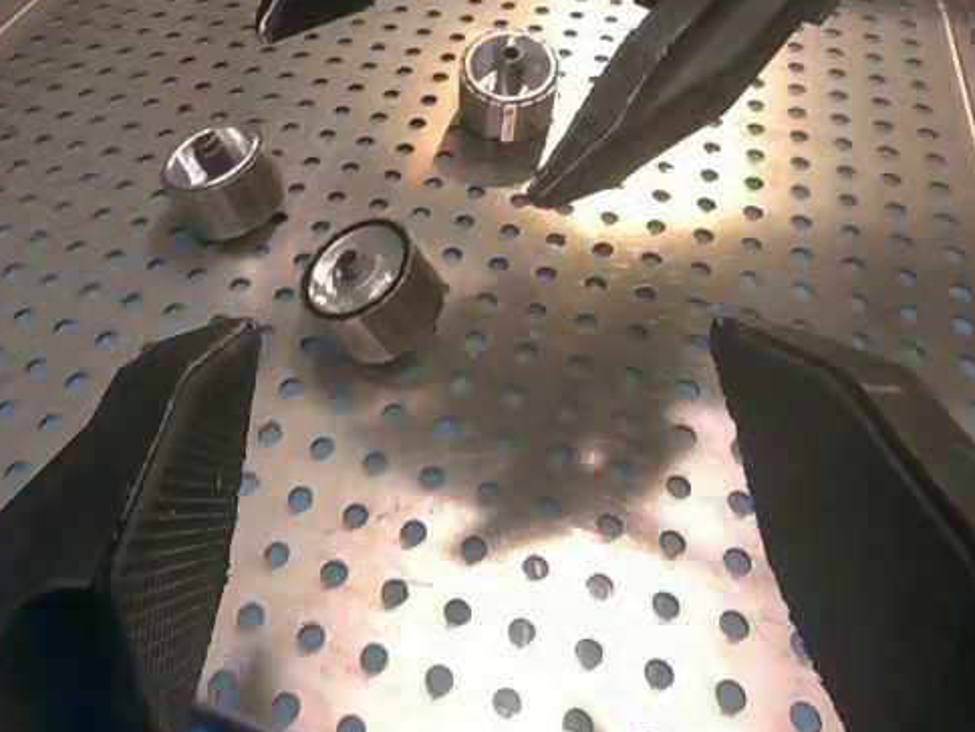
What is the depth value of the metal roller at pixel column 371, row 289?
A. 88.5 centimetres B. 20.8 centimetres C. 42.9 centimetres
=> B.
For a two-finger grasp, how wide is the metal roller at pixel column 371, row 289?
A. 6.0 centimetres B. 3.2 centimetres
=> B.
